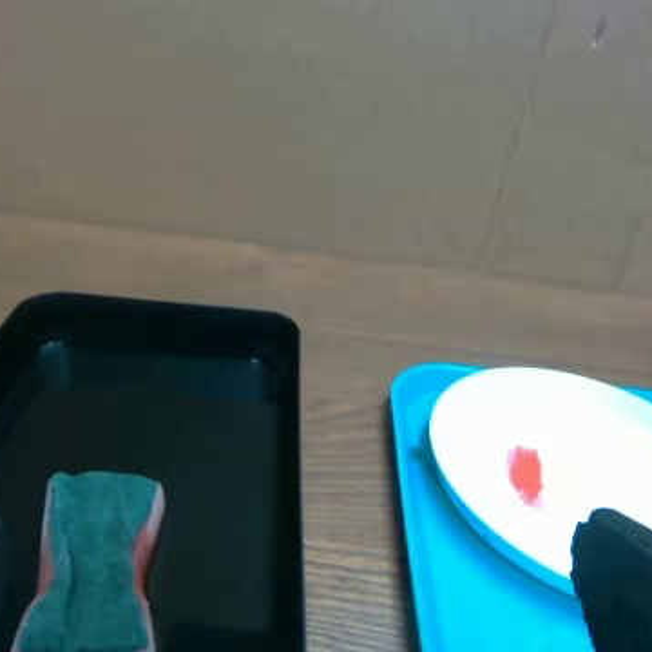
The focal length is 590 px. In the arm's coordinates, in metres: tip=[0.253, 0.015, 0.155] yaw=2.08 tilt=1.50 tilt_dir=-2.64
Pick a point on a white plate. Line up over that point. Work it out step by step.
White plate: pixel (600, 471)
Spot straight below the gripper: below the image
Error right in the image ≈ 0.209 m
Error up in the image ≈ 0.204 m
Image right, in the arm's axes = (cos(yaw), sin(yaw)) = (cos(2.08), sin(2.08)) = (-0.487, 0.873)
Image up, in the arm's axes = (-sin(yaw), cos(yaw)) = (-0.873, -0.487)
Move = error right × image right + error up × image up = 0.209 × (-0.487, 0.873) + 0.204 × (-0.873, -0.487) = (-0.280, 0.083) m
Goal = tip + move = (0.253, 0.015) + (-0.280, 0.083) = (-0.027, 0.098) m
Length of the move = √((-0.280)² + 0.083²) = 0.292 m
Lined up already (within 0.02 m)? 0.292 ≥ 0.02, so no
